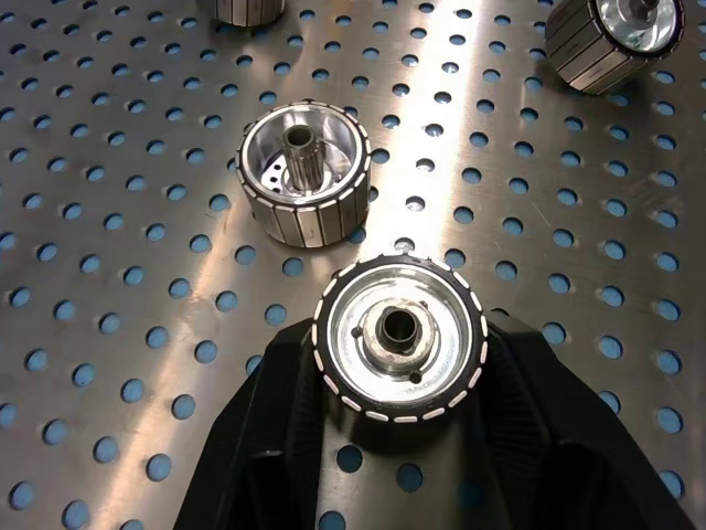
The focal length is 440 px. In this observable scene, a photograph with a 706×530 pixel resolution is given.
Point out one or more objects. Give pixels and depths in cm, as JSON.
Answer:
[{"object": "steel tray", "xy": [134, 288], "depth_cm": 12.7}, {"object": "metal roller", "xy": [399, 339], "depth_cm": 9.4}]

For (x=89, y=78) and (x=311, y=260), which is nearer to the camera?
(x=311, y=260)

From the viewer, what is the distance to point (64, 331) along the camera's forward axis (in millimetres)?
121

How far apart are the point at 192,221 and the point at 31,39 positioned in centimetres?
11.9

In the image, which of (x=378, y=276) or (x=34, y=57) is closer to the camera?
(x=378, y=276)

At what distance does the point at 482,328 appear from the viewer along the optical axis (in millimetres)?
93

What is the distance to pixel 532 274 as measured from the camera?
4.96 inches

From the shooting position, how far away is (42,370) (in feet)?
0.38

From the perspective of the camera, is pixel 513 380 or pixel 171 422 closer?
pixel 513 380

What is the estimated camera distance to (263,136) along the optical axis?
121 mm

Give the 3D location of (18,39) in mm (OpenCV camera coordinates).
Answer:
(-136, -93, 176)

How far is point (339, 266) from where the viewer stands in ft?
0.43

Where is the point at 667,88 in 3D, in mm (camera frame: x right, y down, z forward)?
(116, -66, 159)

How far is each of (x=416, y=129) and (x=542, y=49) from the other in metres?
0.07

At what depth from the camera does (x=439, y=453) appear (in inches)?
4.04

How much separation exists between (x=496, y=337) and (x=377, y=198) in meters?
0.07

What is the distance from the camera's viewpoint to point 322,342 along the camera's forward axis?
93mm
